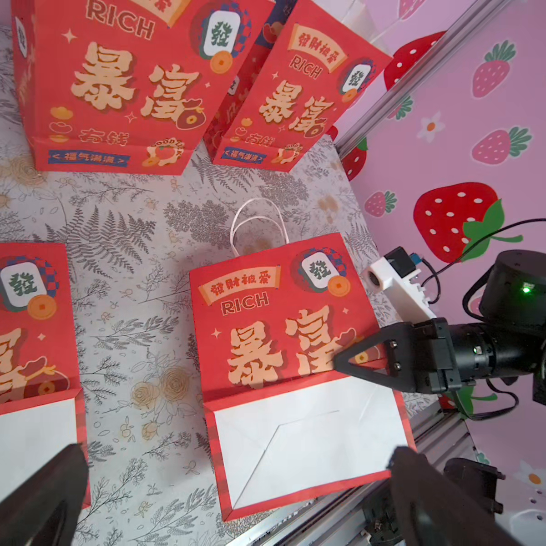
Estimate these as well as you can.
**What lateral correction lines the TCP up with the red paper seen at [280, 304] in cm?**
right by 3.6 cm

**The gripper needs to line up with the bag seen at [126, 71]; what side-to-side move does that take in cm?**
left by 12.5 cm

**For this image, determine the depth of the red paper seen at [280, 304]. Answer in cm.**
33.8 cm

**how far do the fingers have to go forward to get to the bag seen at [126, 71]
Answer in cm.**
31.1 cm

**Would the jaws have to travel up or down in the wrist-cam image to be aimed directly at the bag seen at [126, 71]?**
up

